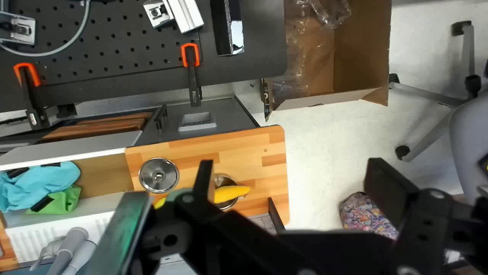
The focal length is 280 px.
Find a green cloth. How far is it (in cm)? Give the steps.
Location: (61, 205)
Opposite edges: (50, 193), (58, 214)
Apparent span = √((58 − 50)² + (214 − 193)²) = 22 px
True span ≈ 5.4 cm
Distance = focal length × true span ÷ apparent span = 280 × 5.4 ÷ 22 = 68.7 cm
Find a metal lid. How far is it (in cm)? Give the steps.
Location: (158, 172)
Opposite edges: (138, 175), (178, 175)
Apparent span = 178 − 138 = 40 px
True span ≈ 9.7 cm
Distance = focal length × true span ÷ apparent span = 280 × 9.7 ÷ 40 = 67.9 cm
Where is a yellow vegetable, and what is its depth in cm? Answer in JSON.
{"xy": [229, 192], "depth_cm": 69.1}
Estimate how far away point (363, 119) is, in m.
1.350
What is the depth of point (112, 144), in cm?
71.6
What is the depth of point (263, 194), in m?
0.760
